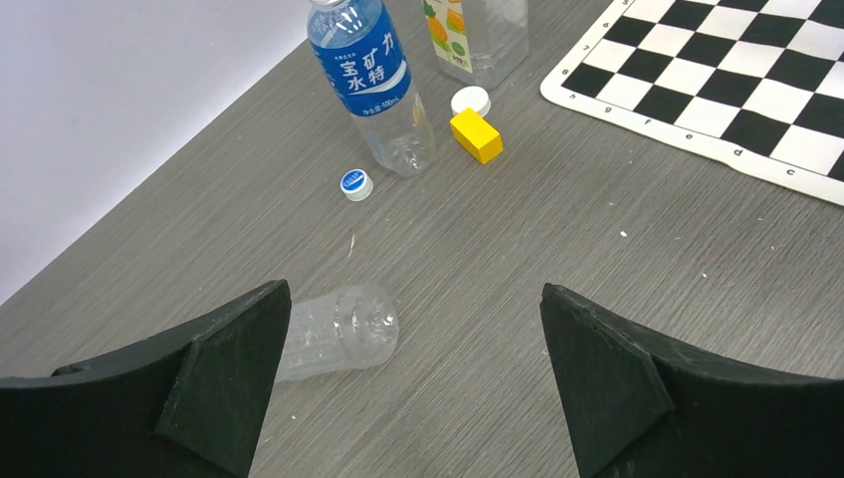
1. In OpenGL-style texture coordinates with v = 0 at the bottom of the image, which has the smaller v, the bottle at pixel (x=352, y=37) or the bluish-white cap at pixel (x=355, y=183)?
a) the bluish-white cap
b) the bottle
a) the bluish-white cap
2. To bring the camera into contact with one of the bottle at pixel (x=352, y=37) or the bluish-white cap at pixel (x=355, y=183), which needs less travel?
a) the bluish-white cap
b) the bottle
b) the bottle
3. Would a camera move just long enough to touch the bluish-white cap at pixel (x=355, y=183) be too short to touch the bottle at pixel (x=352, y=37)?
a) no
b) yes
a) no
